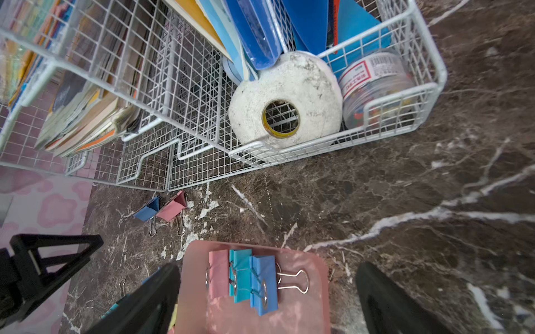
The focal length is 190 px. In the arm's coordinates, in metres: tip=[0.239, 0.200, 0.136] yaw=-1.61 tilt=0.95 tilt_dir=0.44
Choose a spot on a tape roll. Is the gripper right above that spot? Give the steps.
Tape roll: at (284, 98)
Where the gripper would land: (331, 257)
Gap right in the image ~ -0.009 m
Gap up in the image ~ 0.139 m
Image right, in the arm's axes = (cos(yaw), sin(yaw)) = (cos(-1.61), sin(-1.61)) = (-0.039, -0.999)
Image up, in the arm's axes = (-sin(yaw), cos(yaw)) = (0.999, -0.039)
Move = gap right * image right + gap up * image up = -0.009 * (-0.039, -0.999) + 0.139 * (0.999, -0.039) = (0.139, 0.004) m
New position = tip + move = (0.239, 0.200) + (0.139, 0.004) = (0.378, 0.204) m
Length of the move = sqrt(0.139**2 + 0.004**2) = 0.139 m
Lined up (within 0.02 m)? 0.139 >= 0.02, so no
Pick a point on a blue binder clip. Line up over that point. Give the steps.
Blue binder clip: at (243, 274)
Where the gripper would land: (331, 257)
Gap right in the image ~ -0.096 m
Gap up in the image ~ -0.020 m
Image right, in the arm's axes = (cos(yaw), sin(yaw)) = (cos(-1.61), sin(-1.61)) = (-0.039, -0.999)
Image up, in the arm's axes = (-sin(yaw), cos(yaw)) = (0.999, -0.039)
Move = gap right * image right + gap up * image up = -0.096 * (-0.039, -0.999) + (-0.020) * (0.999, -0.039) = (-0.016, 0.097) m
New position = tip + move = (0.239, 0.200) + (-0.016, 0.097) = (0.223, 0.297) m
Length of the move = sqrt((-0.016)**2 + 0.097**2) = 0.098 m
Lined up before moving (within 0.02 m)? 0.098 >= 0.02, so no
